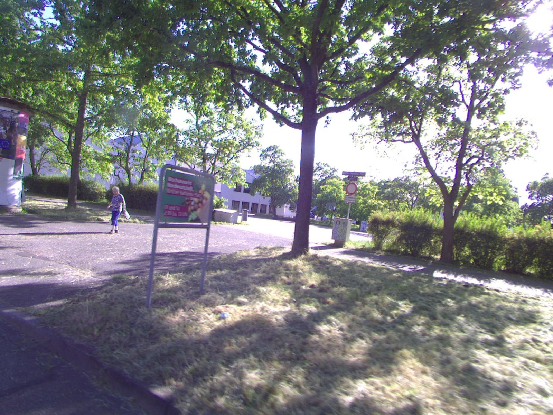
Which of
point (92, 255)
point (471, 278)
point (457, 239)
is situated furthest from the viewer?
point (457, 239)

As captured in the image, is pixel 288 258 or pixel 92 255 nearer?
pixel 92 255

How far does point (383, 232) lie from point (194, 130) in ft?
49.1

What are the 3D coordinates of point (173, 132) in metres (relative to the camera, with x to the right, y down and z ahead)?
(-5.79, -4.06, 19.27)

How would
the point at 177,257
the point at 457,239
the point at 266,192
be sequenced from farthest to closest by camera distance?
the point at 266,192 → the point at 457,239 → the point at 177,257

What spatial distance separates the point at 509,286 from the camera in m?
10.1

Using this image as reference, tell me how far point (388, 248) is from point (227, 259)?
397 inches

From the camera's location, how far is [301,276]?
22.7 feet

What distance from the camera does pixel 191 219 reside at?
447cm

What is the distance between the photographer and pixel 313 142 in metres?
9.44

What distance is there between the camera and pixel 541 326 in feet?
17.3

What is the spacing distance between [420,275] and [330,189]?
171ft

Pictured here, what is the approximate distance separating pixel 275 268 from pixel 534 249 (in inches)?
435

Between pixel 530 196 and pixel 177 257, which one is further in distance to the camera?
pixel 530 196

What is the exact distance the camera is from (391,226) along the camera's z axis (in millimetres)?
15751

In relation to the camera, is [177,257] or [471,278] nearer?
[177,257]

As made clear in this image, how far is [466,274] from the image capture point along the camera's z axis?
11.6 m

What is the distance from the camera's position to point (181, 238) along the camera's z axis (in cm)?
1256

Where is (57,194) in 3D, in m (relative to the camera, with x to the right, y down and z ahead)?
(-19.98, -1.11, 31.09)

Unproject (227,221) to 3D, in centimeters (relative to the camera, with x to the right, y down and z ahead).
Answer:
(-309, 85, 2140)

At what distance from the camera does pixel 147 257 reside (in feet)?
26.9

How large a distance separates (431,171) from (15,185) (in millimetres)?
16527

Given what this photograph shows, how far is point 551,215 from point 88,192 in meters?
49.5
